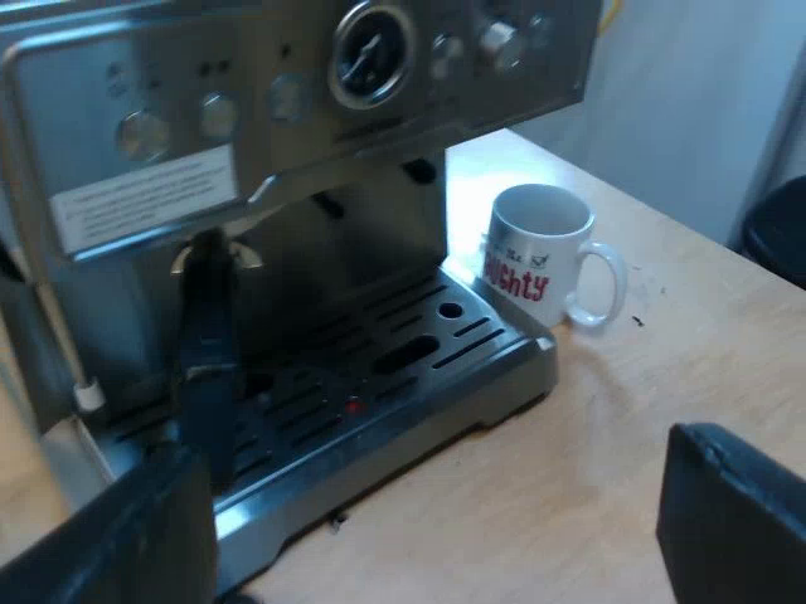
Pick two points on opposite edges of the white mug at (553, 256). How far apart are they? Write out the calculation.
Real span ≈ 10.7 cm
Edge pixels: (486, 247), (624, 266)
Apparent span = √((624 - 486)² + (266 - 247)²) = 139 px
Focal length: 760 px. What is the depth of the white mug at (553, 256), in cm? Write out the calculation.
Distance = focal length × real span / apparent span = 760 × 10.7 / 139 = 58.5 cm
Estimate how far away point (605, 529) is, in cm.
48.7
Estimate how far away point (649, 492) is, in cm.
51.2
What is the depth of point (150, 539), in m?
0.094
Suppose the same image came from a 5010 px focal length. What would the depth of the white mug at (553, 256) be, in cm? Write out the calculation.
Distance = focal length × real span / apparent span = 5010 × 10.7 / 139 = 385.7 cm
